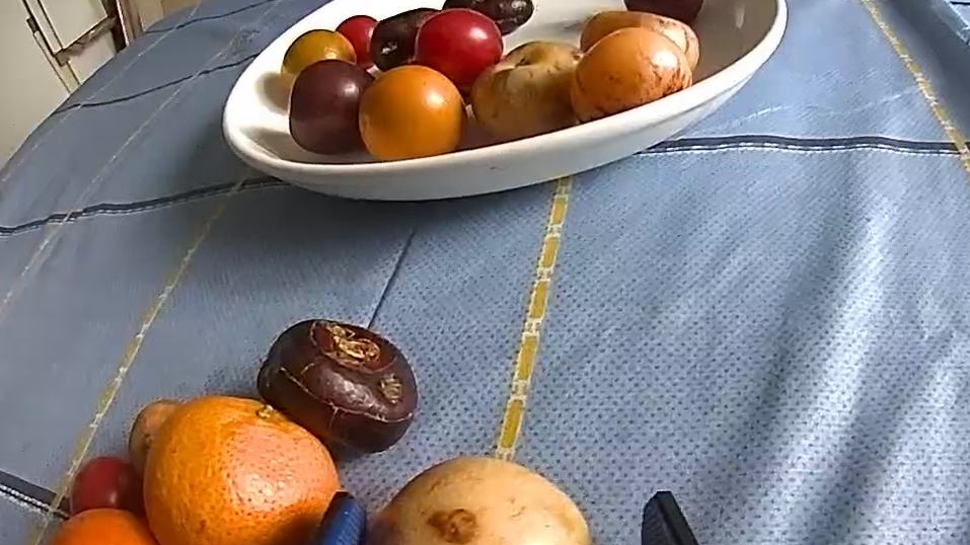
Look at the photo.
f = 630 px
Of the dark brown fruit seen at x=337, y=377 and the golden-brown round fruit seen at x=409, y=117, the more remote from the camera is the golden-brown round fruit.
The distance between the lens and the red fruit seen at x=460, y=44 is 20.6 cm.
